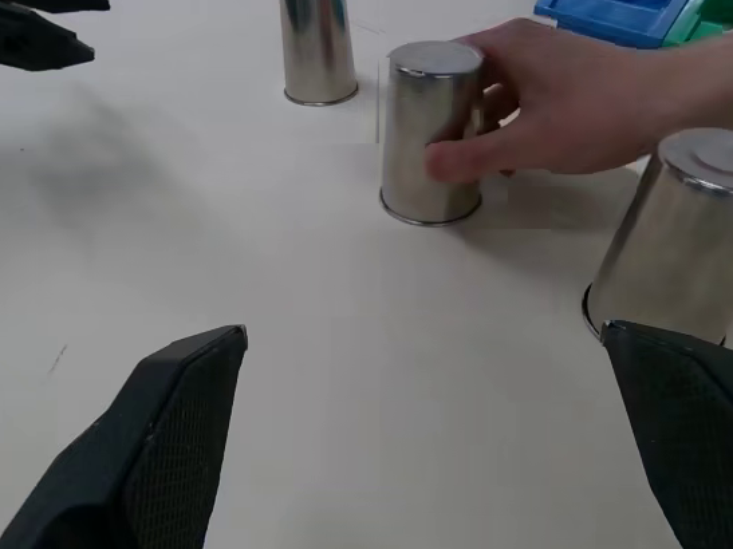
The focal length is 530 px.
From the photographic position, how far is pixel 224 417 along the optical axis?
8.9cm

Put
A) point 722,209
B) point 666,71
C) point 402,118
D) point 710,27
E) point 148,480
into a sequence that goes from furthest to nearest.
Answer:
point 710,27
point 402,118
point 666,71
point 722,209
point 148,480

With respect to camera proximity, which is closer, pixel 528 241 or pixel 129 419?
pixel 129 419

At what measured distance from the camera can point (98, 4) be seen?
0.323 metres

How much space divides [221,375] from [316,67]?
0.339 meters

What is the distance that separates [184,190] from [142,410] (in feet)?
0.888

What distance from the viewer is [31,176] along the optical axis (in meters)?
0.333

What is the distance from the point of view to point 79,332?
9.24 inches

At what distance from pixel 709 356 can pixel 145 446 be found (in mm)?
78

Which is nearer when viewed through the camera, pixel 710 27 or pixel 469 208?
pixel 469 208

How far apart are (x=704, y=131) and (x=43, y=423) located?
0.275 metres

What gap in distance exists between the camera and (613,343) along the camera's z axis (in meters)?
0.100

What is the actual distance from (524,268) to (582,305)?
33 millimetres

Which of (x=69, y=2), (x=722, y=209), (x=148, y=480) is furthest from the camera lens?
(x=69, y=2)

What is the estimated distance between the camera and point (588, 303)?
0.235 m

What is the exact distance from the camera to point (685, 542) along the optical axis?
74mm

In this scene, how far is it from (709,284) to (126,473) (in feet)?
0.664

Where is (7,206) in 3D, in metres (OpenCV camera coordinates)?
(-0.209, -0.039, 0.309)

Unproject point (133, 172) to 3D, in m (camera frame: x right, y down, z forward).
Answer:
(-0.146, -0.064, 0.333)

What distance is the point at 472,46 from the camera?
265 mm

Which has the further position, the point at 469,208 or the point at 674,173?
the point at 469,208

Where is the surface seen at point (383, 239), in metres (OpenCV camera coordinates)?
(0.009, -0.018, 0.278)

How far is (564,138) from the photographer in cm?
22.9
